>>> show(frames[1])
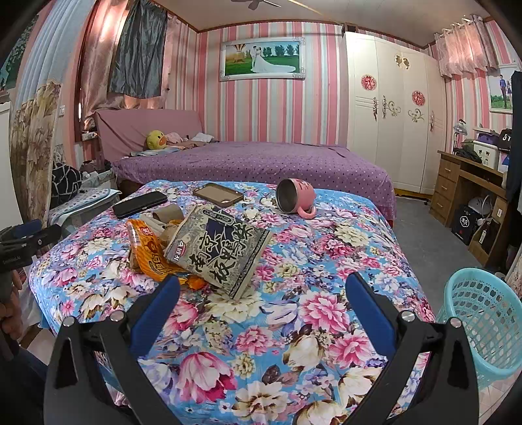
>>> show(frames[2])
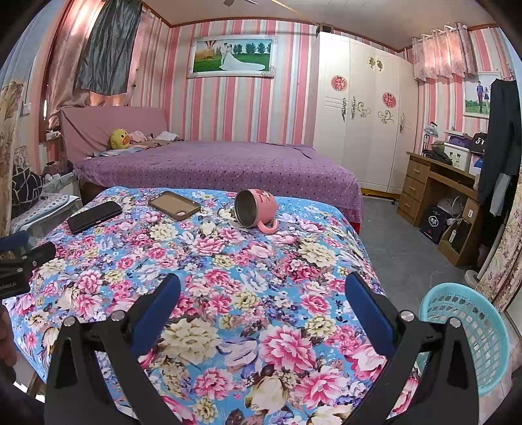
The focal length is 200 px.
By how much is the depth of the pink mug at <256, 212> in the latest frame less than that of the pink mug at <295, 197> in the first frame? 7.3 cm
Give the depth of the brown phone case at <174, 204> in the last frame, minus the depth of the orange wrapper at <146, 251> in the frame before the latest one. 23.4 cm
